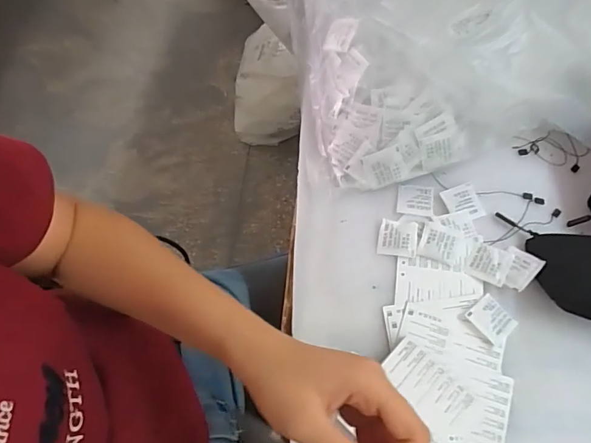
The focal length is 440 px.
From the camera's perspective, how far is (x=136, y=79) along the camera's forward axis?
1720mm

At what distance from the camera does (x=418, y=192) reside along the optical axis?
1.632 ft

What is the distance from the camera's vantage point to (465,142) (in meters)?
0.485

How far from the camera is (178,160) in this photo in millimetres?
1445

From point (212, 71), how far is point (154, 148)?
1.286 feet

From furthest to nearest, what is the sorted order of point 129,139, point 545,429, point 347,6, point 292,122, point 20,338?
point 129,139, point 292,122, point 347,6, point 545,429, point 20,338

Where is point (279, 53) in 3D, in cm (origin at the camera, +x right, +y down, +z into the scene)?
(-4.5, -47.4, 125.9)

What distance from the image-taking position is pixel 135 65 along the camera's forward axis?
1743mm

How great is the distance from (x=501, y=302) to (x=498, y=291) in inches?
0.47

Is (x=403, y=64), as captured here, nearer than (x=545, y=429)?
No

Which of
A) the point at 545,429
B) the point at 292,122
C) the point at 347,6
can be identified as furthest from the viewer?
the point at 292,122

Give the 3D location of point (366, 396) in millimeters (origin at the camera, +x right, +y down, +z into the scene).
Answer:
(39, 97, 245)

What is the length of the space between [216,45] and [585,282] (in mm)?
1601

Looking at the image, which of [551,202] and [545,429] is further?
[551,202]

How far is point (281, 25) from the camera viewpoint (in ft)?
3.402

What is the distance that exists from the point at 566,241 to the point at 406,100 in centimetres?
22.3

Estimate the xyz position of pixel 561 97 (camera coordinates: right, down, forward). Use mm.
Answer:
(281, -131, 453)

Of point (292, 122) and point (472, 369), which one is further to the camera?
point (292, 122)

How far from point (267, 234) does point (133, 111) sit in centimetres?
65.3

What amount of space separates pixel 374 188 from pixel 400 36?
0.173 meters

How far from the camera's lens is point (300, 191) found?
50.7 centimetres

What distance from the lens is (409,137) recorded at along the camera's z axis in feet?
1.552

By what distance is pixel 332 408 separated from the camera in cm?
25.1
